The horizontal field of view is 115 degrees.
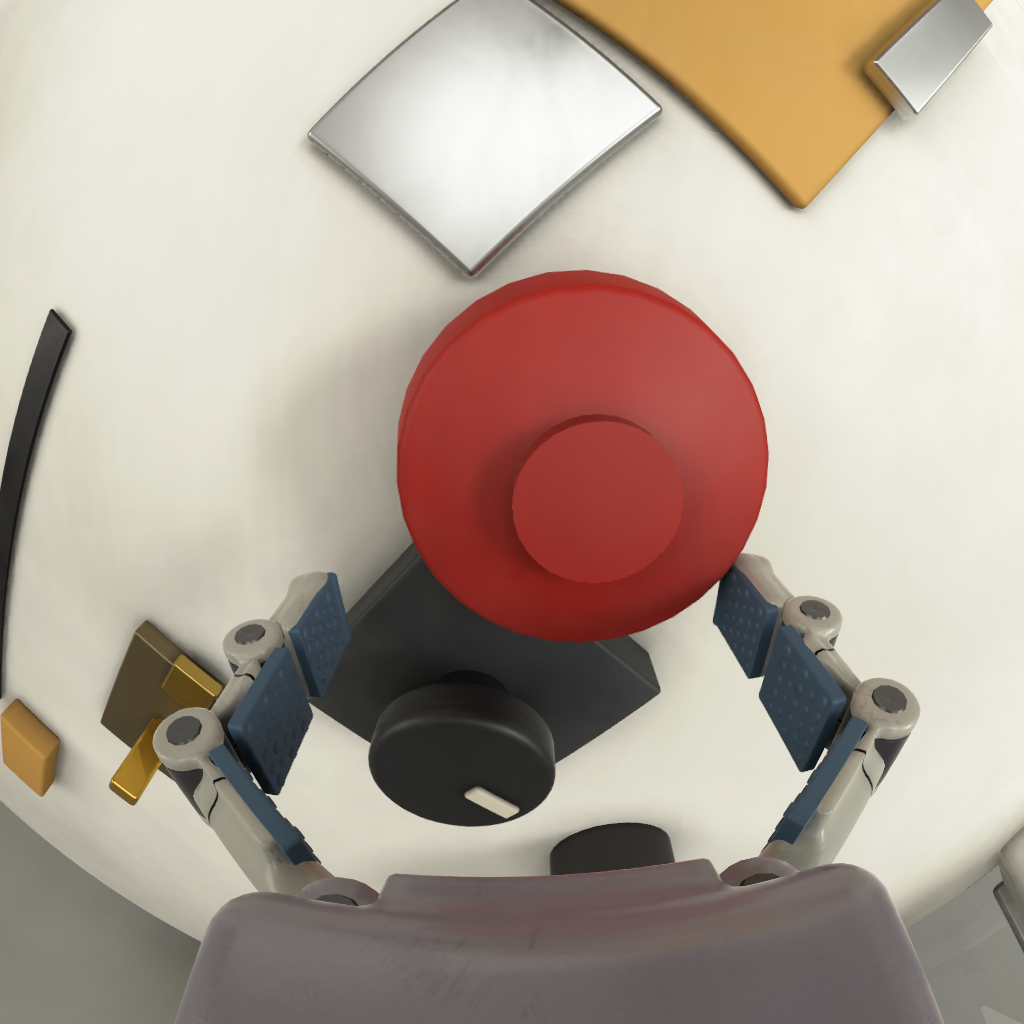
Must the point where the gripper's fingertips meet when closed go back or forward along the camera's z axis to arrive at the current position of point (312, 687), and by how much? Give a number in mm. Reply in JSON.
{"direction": "back", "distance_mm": 22}

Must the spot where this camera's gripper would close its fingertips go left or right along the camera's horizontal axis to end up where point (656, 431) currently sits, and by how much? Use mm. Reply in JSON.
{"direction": "right", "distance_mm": 25}

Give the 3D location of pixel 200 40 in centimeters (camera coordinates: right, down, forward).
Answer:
(-13.7, -20.7, 12.3)

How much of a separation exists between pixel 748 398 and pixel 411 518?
8.4 cm

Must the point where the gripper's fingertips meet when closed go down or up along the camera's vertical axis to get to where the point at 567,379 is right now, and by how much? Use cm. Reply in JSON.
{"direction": "up", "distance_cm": 5.1}

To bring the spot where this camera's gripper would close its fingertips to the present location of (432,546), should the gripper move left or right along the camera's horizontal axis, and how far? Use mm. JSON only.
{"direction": "left", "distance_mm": 24}

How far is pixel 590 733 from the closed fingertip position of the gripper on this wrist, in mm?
114

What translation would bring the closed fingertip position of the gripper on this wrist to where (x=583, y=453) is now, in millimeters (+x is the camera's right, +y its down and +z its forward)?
(9, -36, -39)

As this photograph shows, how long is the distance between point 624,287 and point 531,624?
84 mm

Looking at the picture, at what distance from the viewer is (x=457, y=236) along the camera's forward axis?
15.8cm

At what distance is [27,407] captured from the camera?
0.595 feet

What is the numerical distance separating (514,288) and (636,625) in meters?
0.09

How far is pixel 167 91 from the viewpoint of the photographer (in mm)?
132

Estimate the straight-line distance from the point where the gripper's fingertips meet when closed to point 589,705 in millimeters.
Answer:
97

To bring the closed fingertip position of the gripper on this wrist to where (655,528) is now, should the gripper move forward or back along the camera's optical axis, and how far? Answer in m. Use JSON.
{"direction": "back", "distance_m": 0.033}

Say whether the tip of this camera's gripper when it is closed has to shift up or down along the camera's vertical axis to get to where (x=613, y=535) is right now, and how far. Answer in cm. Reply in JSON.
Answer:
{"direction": "up", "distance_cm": 1.9}

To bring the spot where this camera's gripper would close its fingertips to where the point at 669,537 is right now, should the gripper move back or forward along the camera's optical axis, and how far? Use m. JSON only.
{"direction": "back", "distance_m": 0.032}

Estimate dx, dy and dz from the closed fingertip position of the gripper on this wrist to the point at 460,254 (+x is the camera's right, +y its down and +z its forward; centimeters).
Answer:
(-2.3, -11.4, 2.3)

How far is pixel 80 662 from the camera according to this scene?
0.26 metres

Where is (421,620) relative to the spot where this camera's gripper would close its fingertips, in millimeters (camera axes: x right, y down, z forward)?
(-41, 18, 54)
